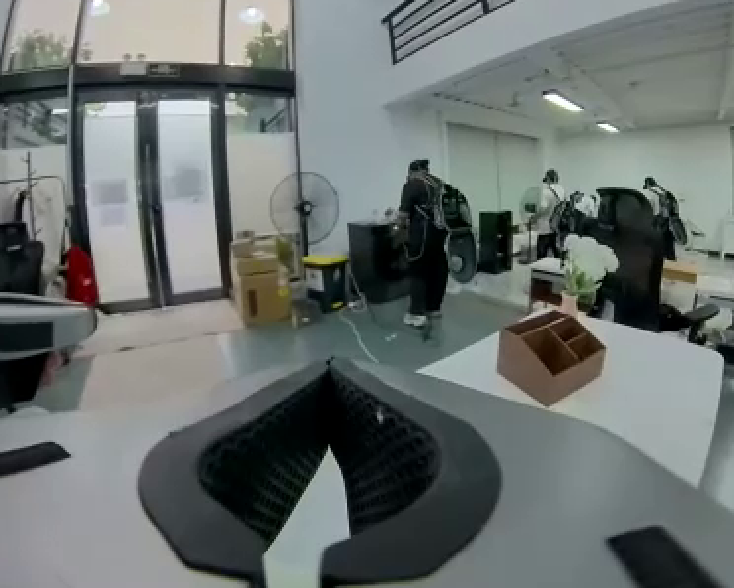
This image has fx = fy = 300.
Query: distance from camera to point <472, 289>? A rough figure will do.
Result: ~13 ft
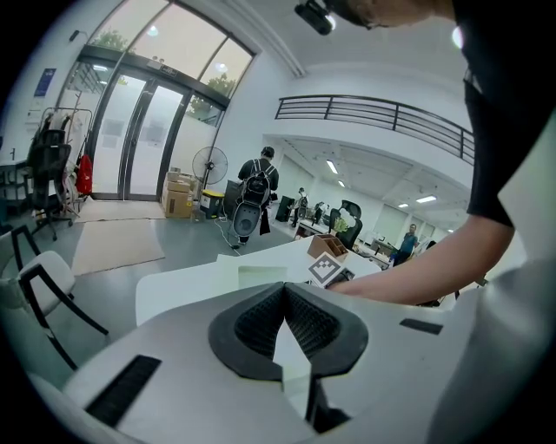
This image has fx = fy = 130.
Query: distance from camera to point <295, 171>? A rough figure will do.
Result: ~17 ft
